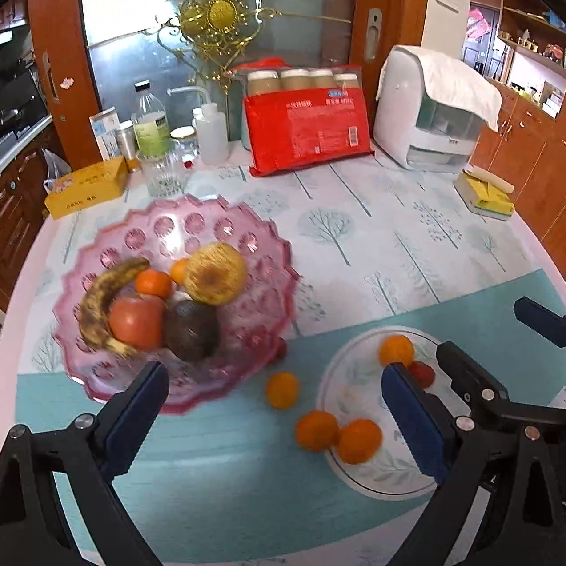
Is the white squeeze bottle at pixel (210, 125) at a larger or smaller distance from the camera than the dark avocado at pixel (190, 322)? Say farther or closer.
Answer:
farther
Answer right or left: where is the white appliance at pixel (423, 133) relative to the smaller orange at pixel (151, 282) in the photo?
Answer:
right
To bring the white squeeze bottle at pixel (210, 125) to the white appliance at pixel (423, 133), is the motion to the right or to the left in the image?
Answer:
right
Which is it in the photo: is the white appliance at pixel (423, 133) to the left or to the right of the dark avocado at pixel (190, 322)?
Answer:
right
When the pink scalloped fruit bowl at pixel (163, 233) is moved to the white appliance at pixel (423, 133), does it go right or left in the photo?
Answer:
right
